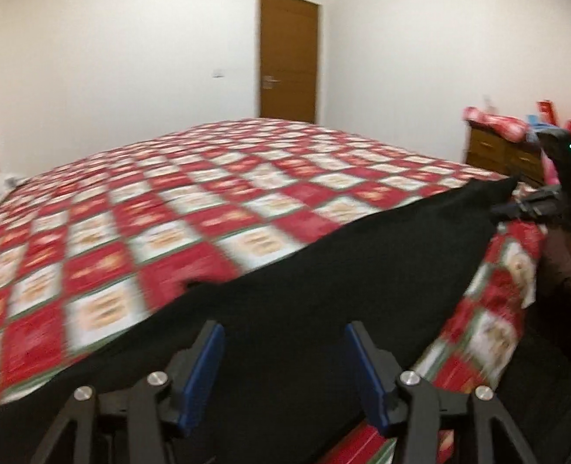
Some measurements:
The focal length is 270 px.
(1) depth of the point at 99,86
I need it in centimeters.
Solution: 144.3 centimeters
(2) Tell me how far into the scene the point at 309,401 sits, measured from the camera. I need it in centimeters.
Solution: 13.9 centimeters
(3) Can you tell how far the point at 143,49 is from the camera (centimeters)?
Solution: 154.2 centimeters
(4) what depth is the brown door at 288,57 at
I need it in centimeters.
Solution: 237.4 centimeters
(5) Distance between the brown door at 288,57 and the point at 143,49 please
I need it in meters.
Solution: 1.453 meters
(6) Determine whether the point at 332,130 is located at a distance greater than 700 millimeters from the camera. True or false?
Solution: True
